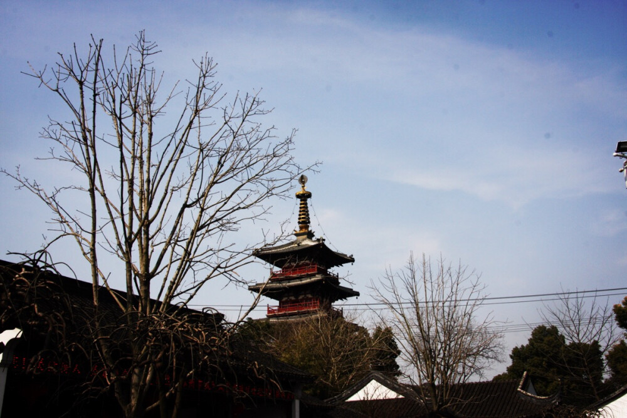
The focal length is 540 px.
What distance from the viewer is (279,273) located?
766 cm

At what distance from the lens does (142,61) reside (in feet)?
23.5

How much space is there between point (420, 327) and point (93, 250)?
12014 mm

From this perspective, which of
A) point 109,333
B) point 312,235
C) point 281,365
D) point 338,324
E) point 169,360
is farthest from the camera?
point 312,235

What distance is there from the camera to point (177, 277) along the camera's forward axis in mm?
6672

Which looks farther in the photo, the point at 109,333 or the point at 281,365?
the point at 281,365

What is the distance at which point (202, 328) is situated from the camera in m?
5.85

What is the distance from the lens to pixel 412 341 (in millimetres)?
16422

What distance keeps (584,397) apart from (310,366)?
17.2 m

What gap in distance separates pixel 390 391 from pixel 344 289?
1508 cm

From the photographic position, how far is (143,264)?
652 cm

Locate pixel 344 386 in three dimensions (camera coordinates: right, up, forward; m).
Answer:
(1.45, -8.28, 25.14)

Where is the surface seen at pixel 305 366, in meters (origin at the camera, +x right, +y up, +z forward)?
(-0.35, -7.11, 24.34)

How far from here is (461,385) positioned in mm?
20859

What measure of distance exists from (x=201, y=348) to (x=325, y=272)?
31.1 metres

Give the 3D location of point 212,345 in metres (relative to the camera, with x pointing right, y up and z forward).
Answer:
(-1.08, -1.47, 5.78)

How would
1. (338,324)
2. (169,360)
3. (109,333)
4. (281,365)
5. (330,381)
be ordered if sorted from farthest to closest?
(338,324)
(330,381)
(281,365)
(109,333)
(169,360)

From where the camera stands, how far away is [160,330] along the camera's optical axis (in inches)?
207

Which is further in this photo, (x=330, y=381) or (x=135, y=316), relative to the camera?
(x=330, y=381)

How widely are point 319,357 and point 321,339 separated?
3.08 feet

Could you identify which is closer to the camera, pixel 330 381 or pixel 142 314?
pixel 142 314

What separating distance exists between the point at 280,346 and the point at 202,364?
21.5 m

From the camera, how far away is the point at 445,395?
52.4ft
